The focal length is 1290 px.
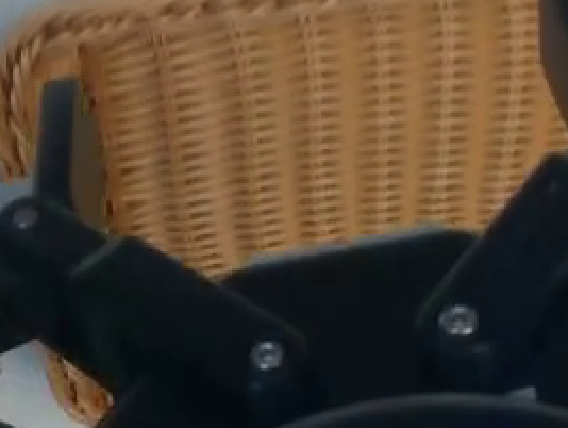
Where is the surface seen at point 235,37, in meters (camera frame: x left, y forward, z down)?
(0.018, 0.479, -0.065)

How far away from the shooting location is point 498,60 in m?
0.502

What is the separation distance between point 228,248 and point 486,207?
0.346ft

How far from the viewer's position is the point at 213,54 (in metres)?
0.481

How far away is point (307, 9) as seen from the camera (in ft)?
1.387

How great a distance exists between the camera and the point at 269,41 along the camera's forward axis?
1.583ft

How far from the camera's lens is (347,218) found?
1.730ft

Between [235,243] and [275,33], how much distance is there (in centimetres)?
9.2

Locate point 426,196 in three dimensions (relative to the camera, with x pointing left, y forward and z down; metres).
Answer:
(-0.057, 0.528, -0.007)

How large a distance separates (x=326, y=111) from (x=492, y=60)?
0.064 meters

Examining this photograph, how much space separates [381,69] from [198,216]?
0.092 m

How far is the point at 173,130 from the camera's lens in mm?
494

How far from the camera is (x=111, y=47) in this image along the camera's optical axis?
0.473m

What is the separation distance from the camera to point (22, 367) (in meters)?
0.563

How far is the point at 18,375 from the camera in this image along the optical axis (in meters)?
0.566

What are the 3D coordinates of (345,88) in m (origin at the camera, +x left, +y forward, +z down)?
(-0.023, 0.497, -0.048)
